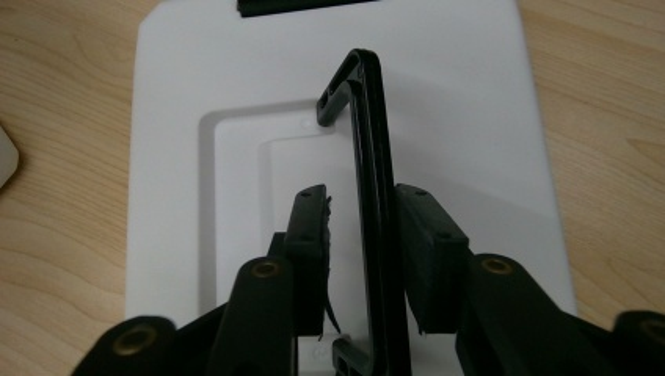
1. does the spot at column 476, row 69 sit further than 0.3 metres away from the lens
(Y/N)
N
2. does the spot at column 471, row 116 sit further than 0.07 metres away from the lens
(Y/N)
Y
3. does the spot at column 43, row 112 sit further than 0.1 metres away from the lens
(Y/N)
Y
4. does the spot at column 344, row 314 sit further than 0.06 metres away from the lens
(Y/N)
Y
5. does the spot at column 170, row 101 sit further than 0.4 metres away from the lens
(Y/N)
N
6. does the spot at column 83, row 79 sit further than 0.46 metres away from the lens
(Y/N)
N
